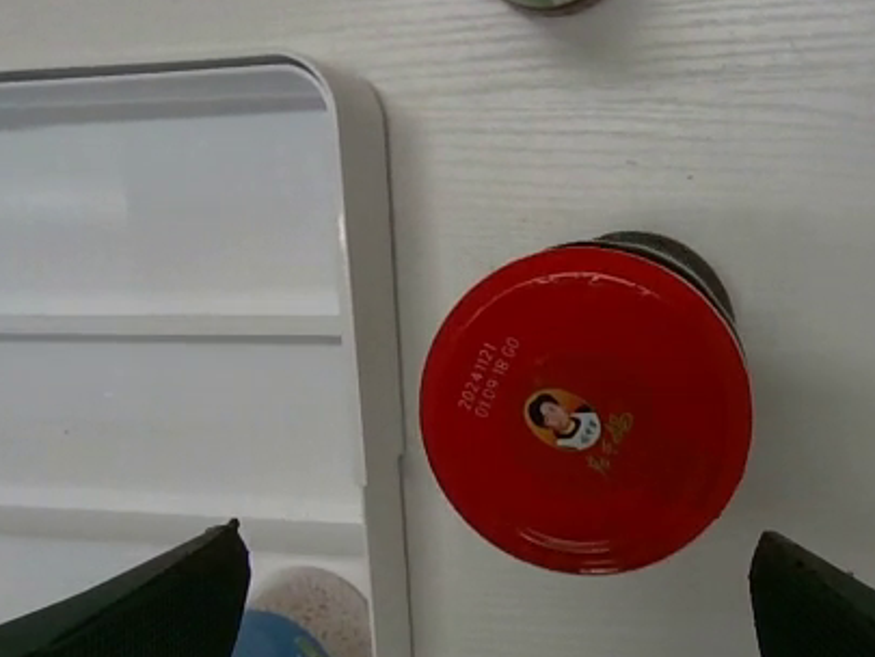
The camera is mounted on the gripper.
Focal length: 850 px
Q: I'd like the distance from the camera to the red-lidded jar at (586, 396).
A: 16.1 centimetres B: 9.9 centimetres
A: A: 16.1 centimetres
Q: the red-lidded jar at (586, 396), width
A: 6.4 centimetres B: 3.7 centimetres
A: A: 6.4 centimetres
